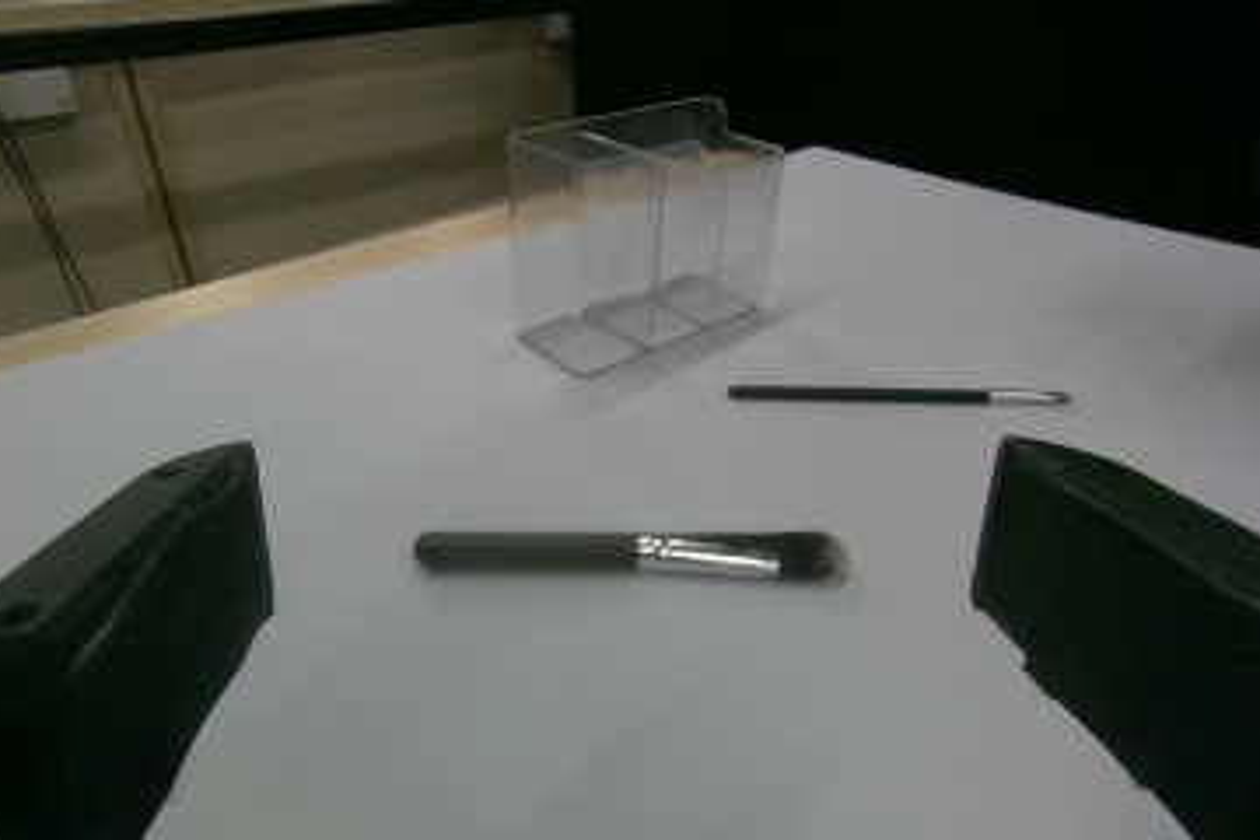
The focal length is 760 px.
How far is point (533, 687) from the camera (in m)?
0.217
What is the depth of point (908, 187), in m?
0.578
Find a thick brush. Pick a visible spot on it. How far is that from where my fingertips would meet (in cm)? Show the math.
Where the fingertips would meet: pixel (611, 471), depth ~ 11.4 cm
Thick brush: pixel (628, 554), depth ~ 25.3 cm
Ahead = object depth - fingertip depth = 25.3 - 11.4 = 13.9 cm
Right of the fingertips ~ 1.7 cm
Down from the fingertips ~ 3.7 cm
Straight-line distance = sqrt(ahead**2 + right**2 + down**2) = sqrt(13.9**2 + 1.7**2 + 3.7**2) = 14.5 cm
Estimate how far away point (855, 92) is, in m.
1.015
